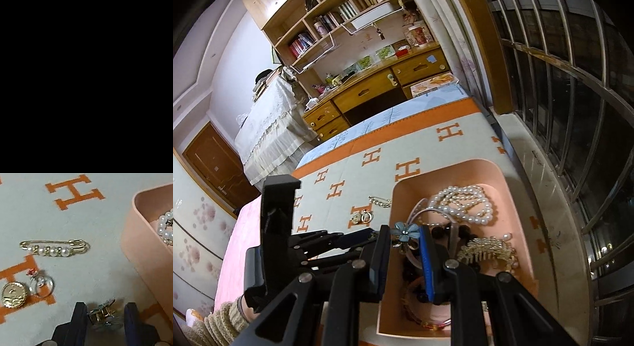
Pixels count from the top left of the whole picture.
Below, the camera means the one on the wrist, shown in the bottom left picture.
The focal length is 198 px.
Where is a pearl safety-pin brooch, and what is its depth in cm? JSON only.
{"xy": [55, 248], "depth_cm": 15.1}
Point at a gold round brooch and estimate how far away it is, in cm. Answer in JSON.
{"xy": [13, 295], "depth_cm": 12.9}
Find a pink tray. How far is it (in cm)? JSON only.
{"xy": [135, 247], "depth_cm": 13.8}
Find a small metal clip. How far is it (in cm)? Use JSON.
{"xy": [103, 316], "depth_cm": 12.2}
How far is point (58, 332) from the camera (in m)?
0.090
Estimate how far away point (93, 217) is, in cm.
17.4
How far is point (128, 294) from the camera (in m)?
0.141
